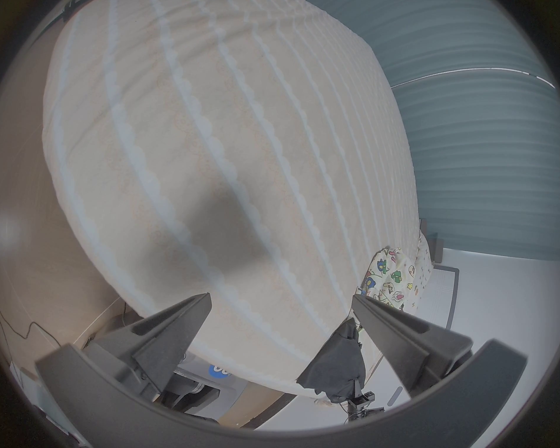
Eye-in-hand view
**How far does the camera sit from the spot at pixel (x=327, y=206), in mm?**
256 millimeters

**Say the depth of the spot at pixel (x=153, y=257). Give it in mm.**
117 millimeters

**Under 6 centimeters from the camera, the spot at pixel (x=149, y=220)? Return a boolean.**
False

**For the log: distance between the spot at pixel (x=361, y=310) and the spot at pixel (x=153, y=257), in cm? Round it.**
17 centimeters

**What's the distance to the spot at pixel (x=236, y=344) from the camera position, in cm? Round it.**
17 centimeters

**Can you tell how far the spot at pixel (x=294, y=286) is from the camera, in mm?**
224 millimeters

